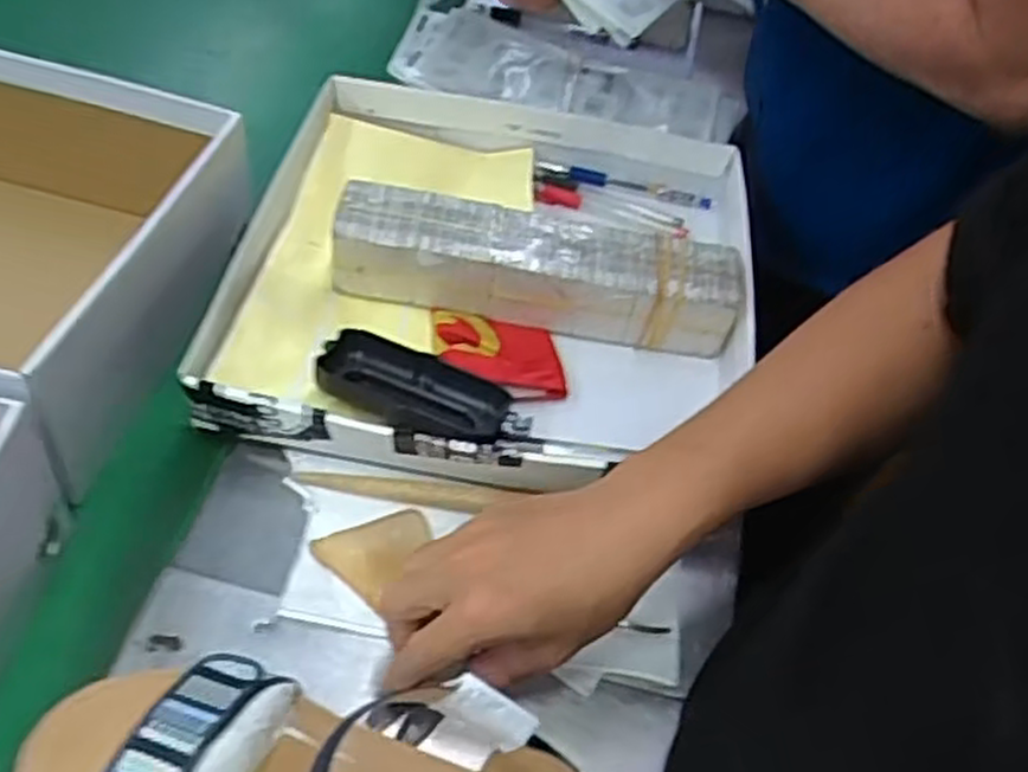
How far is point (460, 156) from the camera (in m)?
0.574
